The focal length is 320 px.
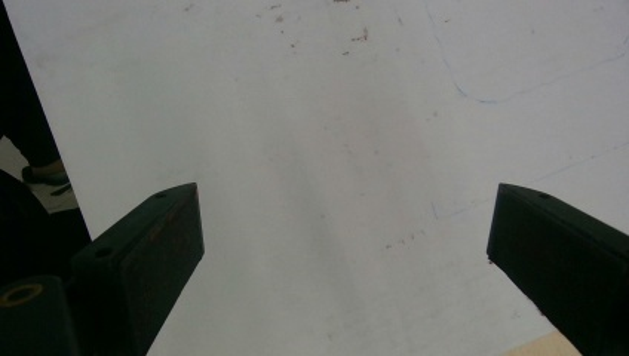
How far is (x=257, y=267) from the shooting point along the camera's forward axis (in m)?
0.244

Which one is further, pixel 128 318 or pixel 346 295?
pixel 346 295

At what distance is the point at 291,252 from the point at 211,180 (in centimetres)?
8.2

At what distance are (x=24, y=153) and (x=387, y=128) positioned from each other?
2.066ft

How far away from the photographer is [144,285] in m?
0.067

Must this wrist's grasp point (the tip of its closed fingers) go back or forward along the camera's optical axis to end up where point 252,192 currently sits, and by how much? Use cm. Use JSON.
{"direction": "forward", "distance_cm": 13.2}

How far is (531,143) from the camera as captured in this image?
10.47 inches

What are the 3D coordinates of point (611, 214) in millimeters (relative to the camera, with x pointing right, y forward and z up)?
(254, 273, -31)

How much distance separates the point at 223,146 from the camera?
24.3 cm

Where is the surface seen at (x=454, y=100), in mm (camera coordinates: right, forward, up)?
(114, 260, 63)

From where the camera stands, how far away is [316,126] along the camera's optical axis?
24.9 cm

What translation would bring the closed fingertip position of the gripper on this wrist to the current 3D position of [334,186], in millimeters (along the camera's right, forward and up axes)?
(7, 137, 0)

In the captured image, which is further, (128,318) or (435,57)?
(435,57)

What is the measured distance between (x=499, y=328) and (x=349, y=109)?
21.6 centimetres

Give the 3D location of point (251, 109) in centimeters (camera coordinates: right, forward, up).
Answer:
(-4.7, 24.5, 5.2)

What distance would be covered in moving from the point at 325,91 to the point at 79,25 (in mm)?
186

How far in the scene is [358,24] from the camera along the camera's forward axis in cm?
25.3

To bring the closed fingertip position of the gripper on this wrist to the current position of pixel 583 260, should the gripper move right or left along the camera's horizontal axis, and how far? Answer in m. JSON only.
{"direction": "right", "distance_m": 0.046}

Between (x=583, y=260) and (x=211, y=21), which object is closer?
(x=583, y=260)

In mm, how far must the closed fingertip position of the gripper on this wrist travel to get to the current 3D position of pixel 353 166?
142

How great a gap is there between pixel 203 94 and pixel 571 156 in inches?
11.99

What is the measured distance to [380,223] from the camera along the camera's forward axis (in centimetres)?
25.3

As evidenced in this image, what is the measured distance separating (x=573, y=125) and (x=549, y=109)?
1.00 inches

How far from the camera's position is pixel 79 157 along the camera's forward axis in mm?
233

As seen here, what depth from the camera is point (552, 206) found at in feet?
0.250
